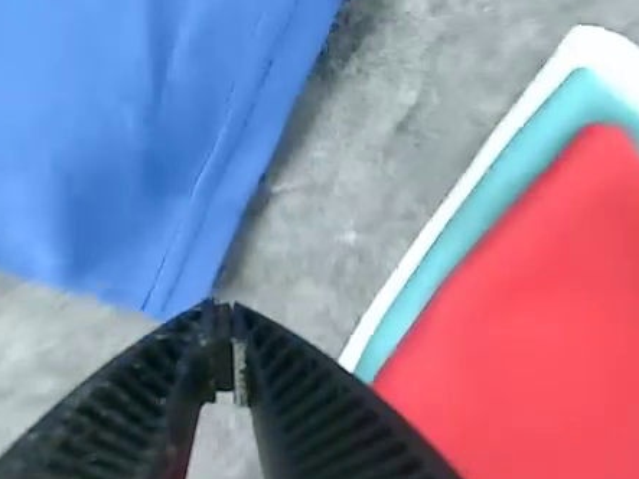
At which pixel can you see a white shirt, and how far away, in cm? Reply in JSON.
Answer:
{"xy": [599, 48], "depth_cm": 18.1}

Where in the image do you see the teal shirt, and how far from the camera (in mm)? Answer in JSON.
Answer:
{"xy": [469, 228], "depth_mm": 181}

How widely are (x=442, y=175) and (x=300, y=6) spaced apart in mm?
65

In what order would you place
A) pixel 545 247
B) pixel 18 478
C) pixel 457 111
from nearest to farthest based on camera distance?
pixel 18 478, pixel 545 247, pixel 457 111

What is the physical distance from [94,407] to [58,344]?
12.2 centimetres

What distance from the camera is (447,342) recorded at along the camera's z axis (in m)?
0.176

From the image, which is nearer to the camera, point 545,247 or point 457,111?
point 545,247

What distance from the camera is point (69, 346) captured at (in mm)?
209

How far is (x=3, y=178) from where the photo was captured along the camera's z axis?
0.616 ft

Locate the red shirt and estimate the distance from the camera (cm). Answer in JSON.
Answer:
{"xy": [570, 331], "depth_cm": 17.9}

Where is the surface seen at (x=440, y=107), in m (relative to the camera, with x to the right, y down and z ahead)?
(0.035, -0.038, 0.193)

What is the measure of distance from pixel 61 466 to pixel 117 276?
11.7cm

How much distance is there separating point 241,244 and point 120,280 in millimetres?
39

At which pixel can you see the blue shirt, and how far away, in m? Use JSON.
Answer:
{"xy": [67, 69], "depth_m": 0.179}

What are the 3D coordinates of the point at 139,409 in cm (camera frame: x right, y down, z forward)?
(-2.8, 2.6, 10.0)

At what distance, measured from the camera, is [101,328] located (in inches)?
8.19

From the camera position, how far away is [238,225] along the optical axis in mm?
199

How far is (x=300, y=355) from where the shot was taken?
0.117 metres

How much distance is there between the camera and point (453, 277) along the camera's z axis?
174 mm

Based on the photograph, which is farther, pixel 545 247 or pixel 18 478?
pixel 545 247

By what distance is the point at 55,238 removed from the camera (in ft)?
0.637
